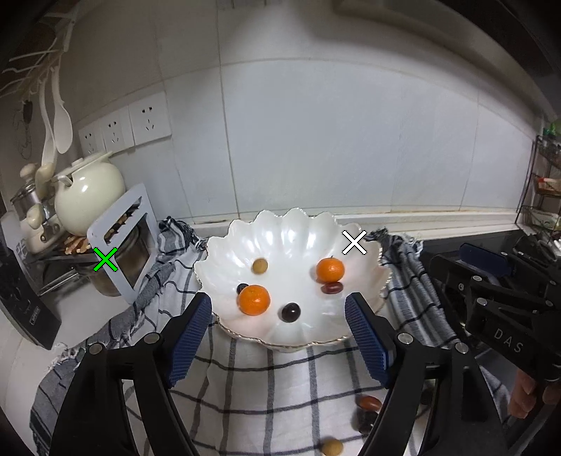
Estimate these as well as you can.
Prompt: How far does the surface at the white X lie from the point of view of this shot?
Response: about 36.6 centimetres

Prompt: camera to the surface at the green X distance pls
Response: about 25.0 centimetres

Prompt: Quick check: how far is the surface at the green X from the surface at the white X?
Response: about 41.6 centimetres

